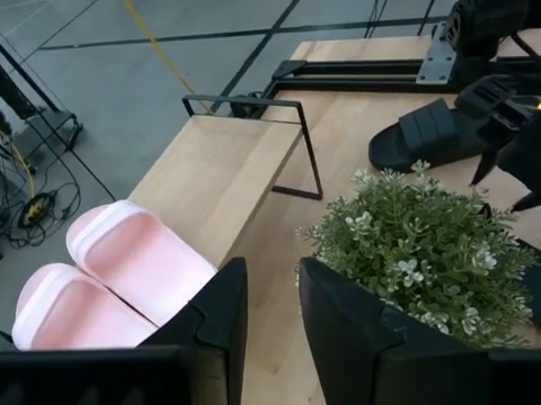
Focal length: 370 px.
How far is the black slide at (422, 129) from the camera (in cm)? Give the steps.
Actual span ≈ 8.9 cm
Edge pixels: (417, 109), (433, 166)
Span in pixels = sqrt((433 - 417)^2 + (166 - 109)^2) = 59 px
Distance from the camera = focal length * actual span / span in pixels = 370 * 8.9 / 59 = 55.8 cm
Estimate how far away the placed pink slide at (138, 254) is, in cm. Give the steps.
Actual span ≈ 8.8 cm
Edge pixels: (109, 287), (164, 225)
Span in pixels = sqrt((164 - 109)^2 + (287 - 225)^2) = 83 px
Distance from the camera = focal length * actual span / span in pixels = 370 * 8.8 / 83 = 39.2 cm
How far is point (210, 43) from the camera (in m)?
2.945
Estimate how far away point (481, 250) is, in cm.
24.5
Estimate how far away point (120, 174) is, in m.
2.319
